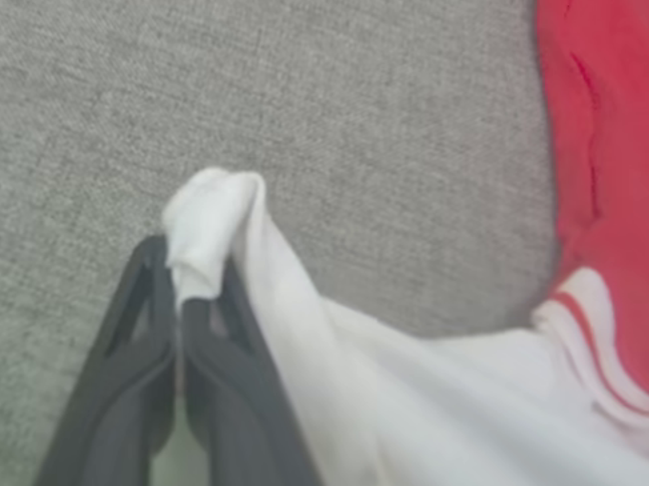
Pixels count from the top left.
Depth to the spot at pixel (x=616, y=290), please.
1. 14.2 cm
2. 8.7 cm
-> 1
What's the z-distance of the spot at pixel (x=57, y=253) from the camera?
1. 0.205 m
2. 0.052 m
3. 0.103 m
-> 3
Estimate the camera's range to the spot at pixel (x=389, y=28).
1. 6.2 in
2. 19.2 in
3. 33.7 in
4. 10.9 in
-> 1
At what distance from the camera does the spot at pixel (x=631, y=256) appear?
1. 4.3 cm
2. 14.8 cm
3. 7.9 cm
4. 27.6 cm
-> 2
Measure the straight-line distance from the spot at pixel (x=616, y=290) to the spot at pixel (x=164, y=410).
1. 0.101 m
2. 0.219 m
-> 1
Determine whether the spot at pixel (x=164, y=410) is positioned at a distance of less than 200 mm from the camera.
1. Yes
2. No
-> 1
